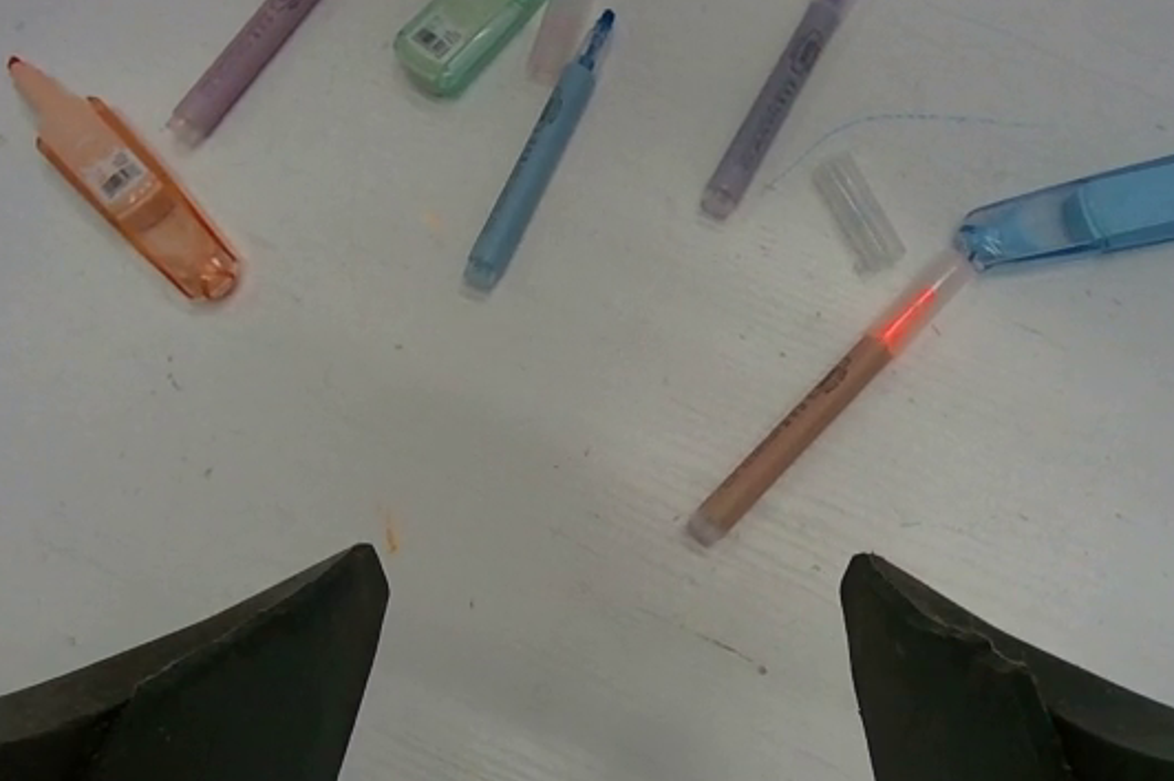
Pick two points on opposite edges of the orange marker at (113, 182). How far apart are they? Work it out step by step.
Actual size ≈ 2.6 cm
Edges: (92, 204), (148, 148)
Apparent size = √((148 − 92)² + (204 − 148)²) = 79 px
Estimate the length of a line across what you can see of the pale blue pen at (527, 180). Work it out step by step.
Actual size ≈ 10.6 cm
Edges: (474, 288), (612, 12)
Apparent size = √((612 − 474)² + (288 − 12)²) = 309 px
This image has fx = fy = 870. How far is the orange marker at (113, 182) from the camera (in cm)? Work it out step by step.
Depth = focal length × actual size / apparent size = 870 × 2.6 / 79 = 28.6 cm
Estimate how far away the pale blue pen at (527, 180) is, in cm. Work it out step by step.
Depth = focal length × actual size / apparent size = 870 × 10.6 / 309 = 29.8 cm
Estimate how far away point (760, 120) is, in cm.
28.3
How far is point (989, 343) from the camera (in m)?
0.273
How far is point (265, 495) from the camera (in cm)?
27.2
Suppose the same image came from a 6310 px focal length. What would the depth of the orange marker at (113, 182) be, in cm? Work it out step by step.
Depth = focal length × actual size / apparent size = 6310 × 2.6 / 79 = 207.7 cm
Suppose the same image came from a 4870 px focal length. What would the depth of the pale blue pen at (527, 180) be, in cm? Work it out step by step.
Depth = focal length × actual size / apparent size = 4870 × 10.6 / 309 = 167.1 cm
